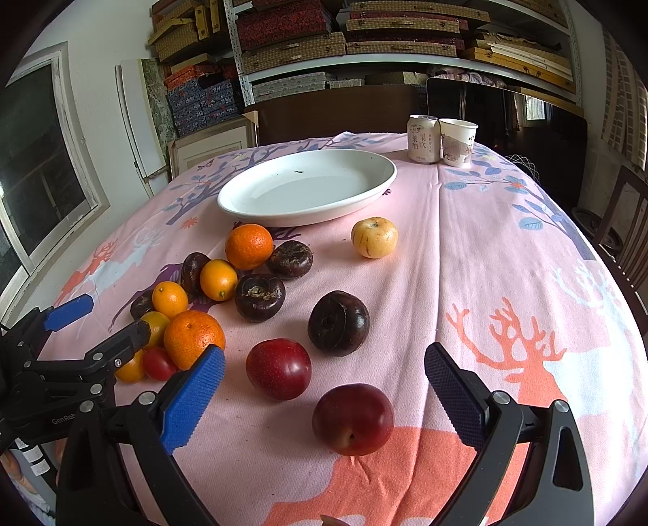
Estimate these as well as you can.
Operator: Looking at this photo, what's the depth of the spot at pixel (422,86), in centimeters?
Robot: 85.8
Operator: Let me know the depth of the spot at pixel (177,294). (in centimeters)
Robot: 19.7
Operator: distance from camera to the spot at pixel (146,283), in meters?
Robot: 0.260
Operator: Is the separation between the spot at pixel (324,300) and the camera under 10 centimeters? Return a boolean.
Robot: False
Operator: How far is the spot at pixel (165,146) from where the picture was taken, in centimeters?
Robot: 122.5
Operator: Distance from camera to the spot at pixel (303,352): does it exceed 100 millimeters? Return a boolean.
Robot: True
